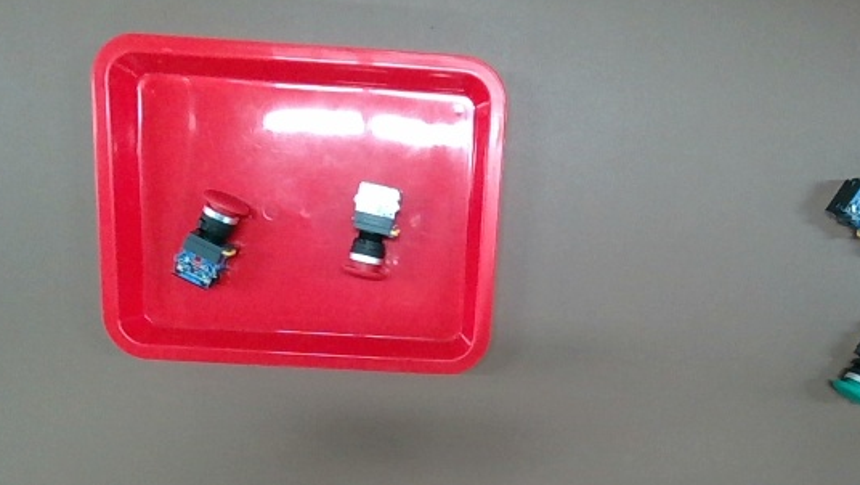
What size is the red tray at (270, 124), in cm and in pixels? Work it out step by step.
Actual size ~ 32.9 cm
Edge pixels: (99, 193), (496, 217)
Size in pixels = sqrt((496 - 99)**2 + (217 - 193)**2) = 398 px
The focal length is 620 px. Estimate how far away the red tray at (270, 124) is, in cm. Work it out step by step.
Distance from the camera = focal length * actual size / size in pixels = 620 * 32.9 / 398 = 51.3 cm
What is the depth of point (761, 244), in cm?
56.2
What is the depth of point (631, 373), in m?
0.582
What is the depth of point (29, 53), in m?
0.511
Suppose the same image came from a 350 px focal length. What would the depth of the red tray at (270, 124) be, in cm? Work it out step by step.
Distance from the camera = focal length * actual size / size in pixels = 350 * 32.9 / 398 = 28.9 cm
